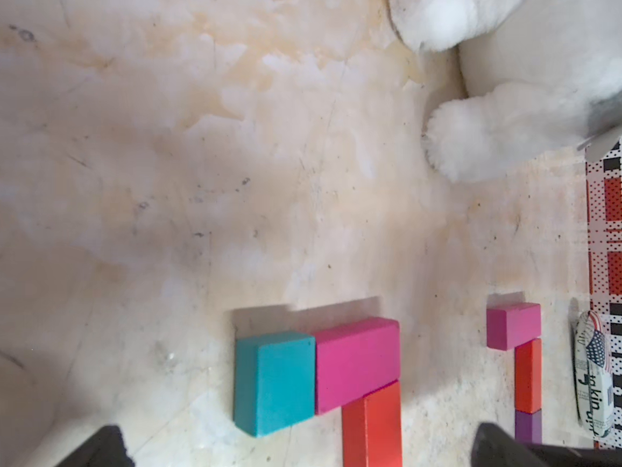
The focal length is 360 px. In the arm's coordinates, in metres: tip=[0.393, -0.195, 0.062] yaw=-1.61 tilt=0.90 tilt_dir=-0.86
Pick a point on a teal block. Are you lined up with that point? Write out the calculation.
Teal block: pixel (274, 384)
Going straight down, the gripper lands at: (207, 400)
Error right in the image ≈ 0.019 m
Error up in the image ≈ 0.005 m
Image right, in the arm's axes = (cos(yaw), sin(yaw)) = (cos(-1.61), sin(-1.61)) = (-0.039, -0.999)
Image up, in the arm's axes = (-sin(yaw), cos(yaw)) = (0.999, -0.039)
Move = error right × image right + error up × image up = 0.019 × (-0.039, -0.999) + 0.005 × (0.999, -0.039) = (0.004, -0.019) m
New position = tip + move = (0.393, -0.195) + (0.004, -0.019) = (0.397, -0.214) m
Length of the move = √(0.004² + (-0.019)²) = 0.019 m
Lined up (within 0.02 m)? 0.019 < 0.02, so yes
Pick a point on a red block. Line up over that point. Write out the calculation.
Red block: pixel (371, 418)
Going straight down, the gripper lands at: (207, 400)
Error right in the image ≈ 0.078 m
Error up in the image ≈ -0.021 m
Image right, in the arm's axes = (cos(yaw), sin(yaw)) = (cos(-1.61), sin(-1.61)) = (-0.039, -0.999)
Image up, in the arm's axes = (-sin(yaw), cos(yaw)) = (0.999, -0.039)
Move = error right × image right + error up × image up = 0.078 × (-0.039, -0.999) + (-0.021) × (0.999, -0.039) = (-0.024, -0.077) m
New position = tip + move = (0.393, -0.195) + (-0.024, -0.077) = (0.369, -0.272) m
Length of the move = √((-0.024)² + (-0.077)²) = 0.081 m
Lined up already (within 0.02 m)? 0.081 ≥ 0.02, so no
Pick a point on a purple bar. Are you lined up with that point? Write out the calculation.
Purple bar: pixel (529, 420)
Going straight down, the gripper lands at: (207, 400)
Error right in the image ≈ 0.313 m
Error up in the image ≈ -0.079 m
Image right, in the arm's axes = (cos(yaw), sin(yaw)) = (cos(-1.61), sin(-1.61)) = (-0.039, -0.999)
Image up, in the arm's axes = (-sin(yaw), cos(yaw)) = (0.999, -0.039)
Move = error right × image right + error up × image up = 0.313 × (-0.039, -0.999) + (-0.079) × (0.999, -0.039) = (-0.091, -0.310) m
New position = tip + move = (0.393, -0.195) + (-0.091, -0.310) = (0.302, -0.505) m
Length of the move = √((-0.091)² + (-0.310)²) = 0.323 m
Lined up (within 0.02 m)? 0.323 ≥ 0.02, so no
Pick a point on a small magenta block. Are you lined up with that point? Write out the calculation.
Small magenta block: pixel (514, 321)
Going straight down, the gripper lands at: (207, 400)
Error right in the image ≈ 0.266 m
Error up in the image ≈ 0.007 m
Image right, in the arm's axes = (cos(yaw), sin(yaw)) = (cos(-1.61), sin(-1.61)) = (-0.039, -0.999)
Image up, in the arm's axes = (-sin(yaw), cos(yaw)) = (0.999, -0.039)
Move = error right × image right + error up × image up = 0.266 × (-0.039, -0.999) + 0.007 × (0.999, -0.039) = (-0.003, -0.266) m
New position = tip + move = (0.393, -0.195) + (-0.003, -0.266) = (0.390, -0.461) m
Length of the move = √((-0.003)² + (-0.266)²) = 0.266 m
Lined up (within 0.02 m)? 0.266 ≥ 0.02, so no
